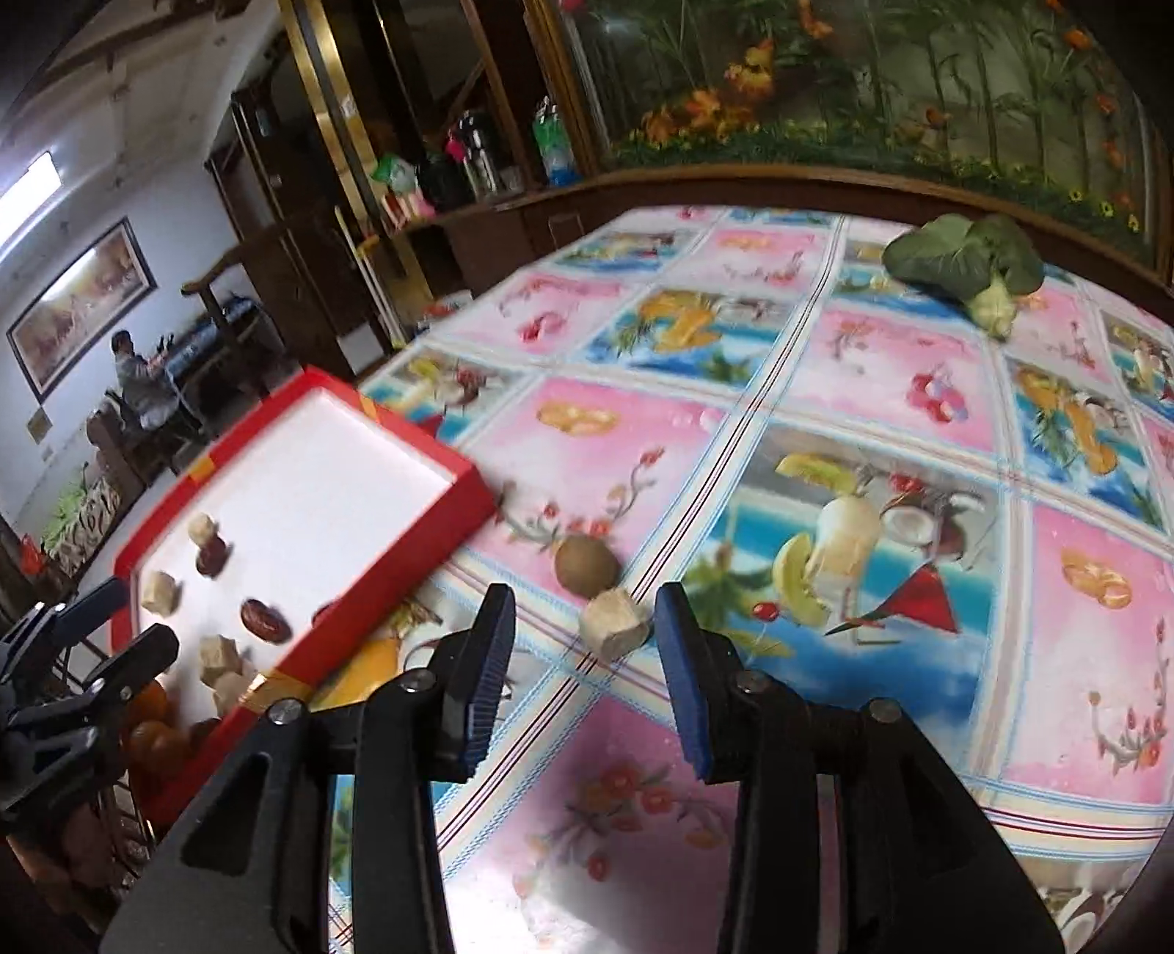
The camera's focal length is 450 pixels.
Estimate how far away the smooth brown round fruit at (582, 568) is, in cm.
16.8
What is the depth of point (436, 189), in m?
1.345
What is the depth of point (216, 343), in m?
2.514
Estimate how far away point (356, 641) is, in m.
0.168
